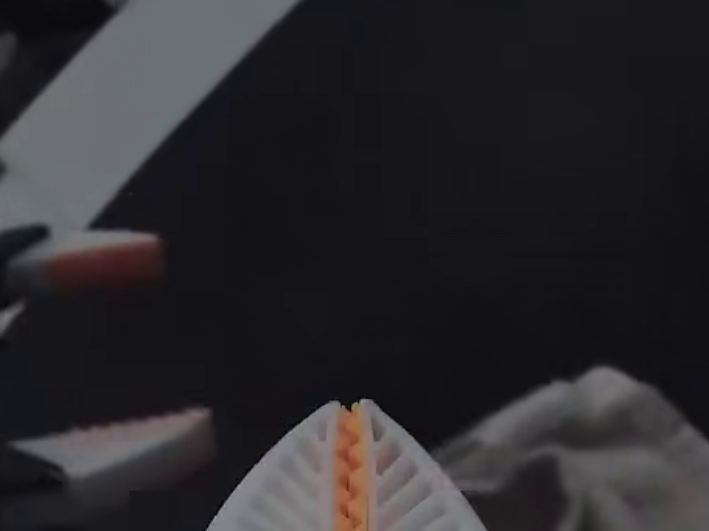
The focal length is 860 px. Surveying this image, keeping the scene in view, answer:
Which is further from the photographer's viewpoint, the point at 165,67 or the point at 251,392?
the point at 165,67

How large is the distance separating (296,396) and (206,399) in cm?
4.9

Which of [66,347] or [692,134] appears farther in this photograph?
[66,347]

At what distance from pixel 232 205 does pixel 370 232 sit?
3.71 inches

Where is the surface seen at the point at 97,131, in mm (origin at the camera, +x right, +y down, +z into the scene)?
(-185, -98, 590)

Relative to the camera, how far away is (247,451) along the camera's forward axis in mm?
349

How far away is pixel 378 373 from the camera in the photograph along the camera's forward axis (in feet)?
1.120

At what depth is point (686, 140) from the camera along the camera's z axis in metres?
0.332

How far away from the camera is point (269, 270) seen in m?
0.405

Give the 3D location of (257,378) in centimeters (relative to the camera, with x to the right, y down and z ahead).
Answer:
(-4.2, 4.9, 37.0)

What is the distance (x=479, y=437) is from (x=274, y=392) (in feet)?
0.363

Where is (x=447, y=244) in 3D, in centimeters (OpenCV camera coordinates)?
(3.9, -0.9, 36.3)

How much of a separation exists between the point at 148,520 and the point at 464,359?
156 mm

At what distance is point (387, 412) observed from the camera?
0.328 m

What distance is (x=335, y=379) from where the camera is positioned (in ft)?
1.148

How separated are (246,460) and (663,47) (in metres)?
0.267

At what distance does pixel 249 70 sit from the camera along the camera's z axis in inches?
20.57

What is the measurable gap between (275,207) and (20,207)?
0.839ft

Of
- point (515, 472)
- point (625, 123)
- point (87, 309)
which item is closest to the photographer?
point (515, 472)

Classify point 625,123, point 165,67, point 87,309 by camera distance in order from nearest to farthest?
1. point 625,123
2. point 87,309
3. point 165,67

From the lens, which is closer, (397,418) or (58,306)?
(397,418)

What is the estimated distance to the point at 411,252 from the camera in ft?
1.215

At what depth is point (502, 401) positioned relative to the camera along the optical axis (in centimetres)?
30.6
